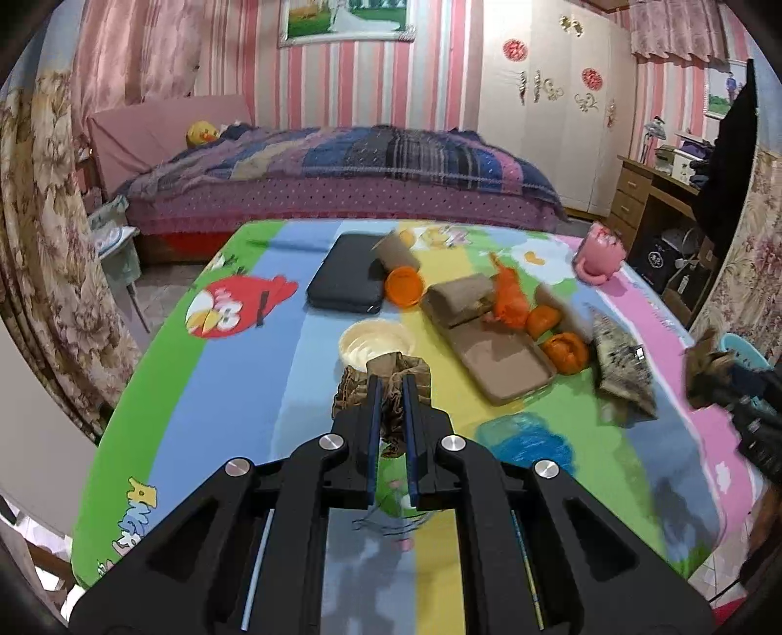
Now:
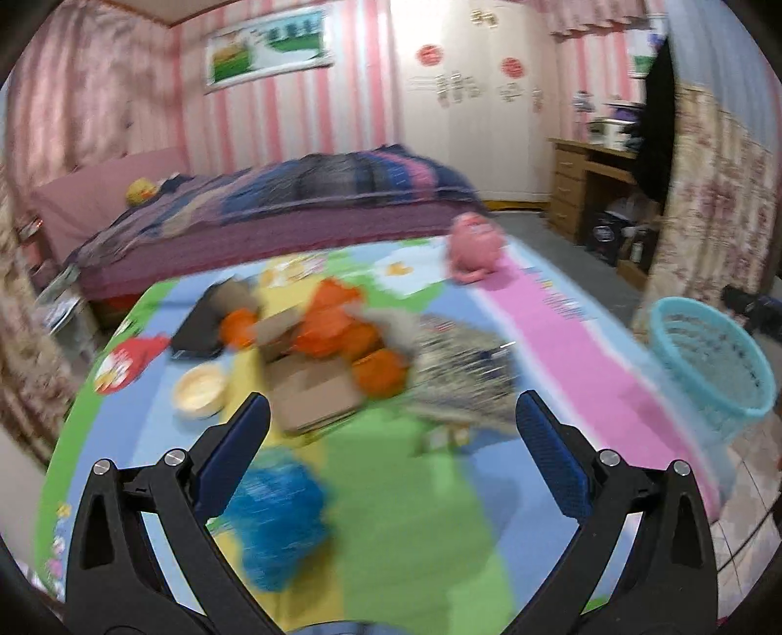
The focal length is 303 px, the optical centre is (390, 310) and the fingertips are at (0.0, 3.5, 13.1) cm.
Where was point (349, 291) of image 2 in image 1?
[509, 270]
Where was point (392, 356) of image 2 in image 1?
[578, 338]
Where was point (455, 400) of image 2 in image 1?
[629, 382]
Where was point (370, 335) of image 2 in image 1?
[554, 316]
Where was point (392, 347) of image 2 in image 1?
[574, 330]
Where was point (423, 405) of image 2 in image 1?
[611, 383]
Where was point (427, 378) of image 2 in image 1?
[611, 361]
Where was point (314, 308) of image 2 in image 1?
[503, 280]
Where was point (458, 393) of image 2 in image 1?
[630, 377]
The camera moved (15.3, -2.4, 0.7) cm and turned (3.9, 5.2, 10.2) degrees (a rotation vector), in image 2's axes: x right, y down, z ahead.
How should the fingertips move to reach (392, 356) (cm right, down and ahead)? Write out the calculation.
Match in image 1: (578, 338)
Lens distortion: too large to triangulate
Depth by eye: about 24.9 cm
Right of the camera = (x - centre x) * depth / focal length = (392 - 390) * 24.9 / 303 = 0.2 cm
Down from the camera = (y - centre y) * depth / focal length = (356 - 310) * 24.9 / 303 = 3.8 cm
From the fingertips = (right, down, depth) - fingertips = (0.2, 3.8, 24.9) - (0.0, 3.5, 13.1) = (0.2, 0.3, 11.8) cm
If I closed now, would that point be between the fingertips? no
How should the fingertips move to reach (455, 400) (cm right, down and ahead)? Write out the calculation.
Match in image 1: (629, 382)
Lens distortion: too large to triangulate
Depth by eye: about 20.6 cm
Right of the camera: about 4.6 cm
Down from the camera: about 6.4 cm
From the fingertips = (right, down, depth) - fingertips = (4.6, 6.4, 20.6) - (0.0, 3.5, 13.1) = (4.6, 2.9, 7.5) cm
If I closed now, would that point be between the fingertips? no
